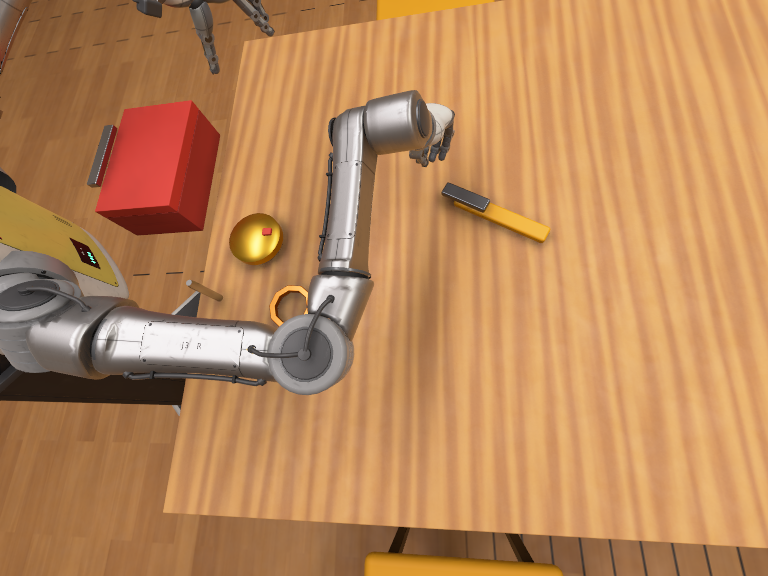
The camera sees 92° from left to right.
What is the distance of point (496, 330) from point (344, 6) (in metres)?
2.31

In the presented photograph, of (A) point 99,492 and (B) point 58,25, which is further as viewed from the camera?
(B) point 58,25

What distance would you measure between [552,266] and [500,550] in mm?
1038

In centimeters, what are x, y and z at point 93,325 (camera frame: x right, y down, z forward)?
(-37.3, 4.8, 47.6)

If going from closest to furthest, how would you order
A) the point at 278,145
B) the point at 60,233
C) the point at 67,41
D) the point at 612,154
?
the point at 60,233 → the point at 612,154 → the point at 278,145 → the point at 67,41

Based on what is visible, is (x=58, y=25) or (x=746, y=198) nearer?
(x=746, y=198)

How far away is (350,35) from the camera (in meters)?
1.01

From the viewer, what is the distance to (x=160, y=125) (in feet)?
2.80

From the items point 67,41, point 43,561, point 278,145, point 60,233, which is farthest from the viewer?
point 67,41

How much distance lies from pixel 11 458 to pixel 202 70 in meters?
2.18

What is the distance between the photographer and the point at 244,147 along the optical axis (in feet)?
3.10

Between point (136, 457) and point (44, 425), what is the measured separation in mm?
502

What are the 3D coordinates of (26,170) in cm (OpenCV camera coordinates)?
(-209.3, -68.8, 216.8)

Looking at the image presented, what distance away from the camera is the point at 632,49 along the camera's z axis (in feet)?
2.78

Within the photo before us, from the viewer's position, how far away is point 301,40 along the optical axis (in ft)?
3.40

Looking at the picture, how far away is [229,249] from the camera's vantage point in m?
0.86

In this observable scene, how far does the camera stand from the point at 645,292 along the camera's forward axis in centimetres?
67.9

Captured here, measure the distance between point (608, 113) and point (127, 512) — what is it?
6.774 feet

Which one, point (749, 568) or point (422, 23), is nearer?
point (422, 23)

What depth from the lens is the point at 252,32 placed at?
222.5 centimetres

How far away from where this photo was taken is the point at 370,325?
74.5cm

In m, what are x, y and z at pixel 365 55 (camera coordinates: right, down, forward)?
(-0.049, -0.614, 0.978)

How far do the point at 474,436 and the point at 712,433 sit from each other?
37.4 cm
